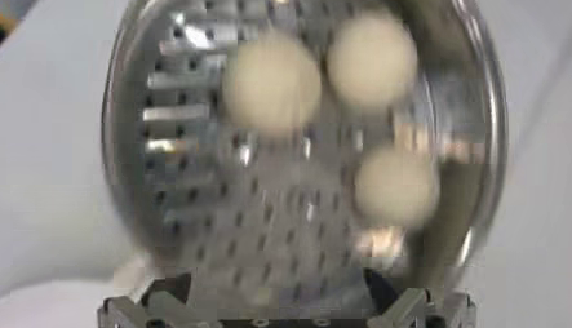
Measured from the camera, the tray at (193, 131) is 315 mm away.
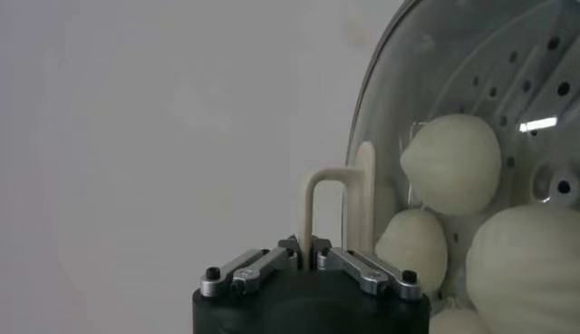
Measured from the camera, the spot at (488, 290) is 147 mm away.
